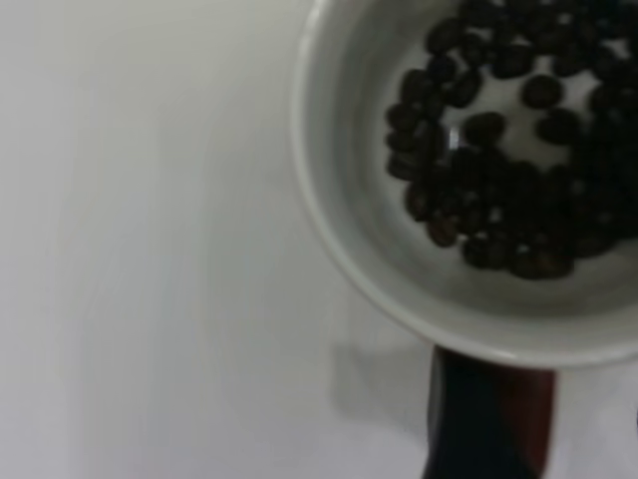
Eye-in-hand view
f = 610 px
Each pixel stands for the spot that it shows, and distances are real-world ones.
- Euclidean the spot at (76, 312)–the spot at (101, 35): 3.7 inches
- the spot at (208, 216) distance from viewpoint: 7.8 inches
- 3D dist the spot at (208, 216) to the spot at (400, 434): 3.6 inches
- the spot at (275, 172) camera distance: 7.5 inches
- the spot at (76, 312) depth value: 8.5 inches
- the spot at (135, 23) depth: 7.9 inches
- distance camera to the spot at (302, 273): 7.5 inches
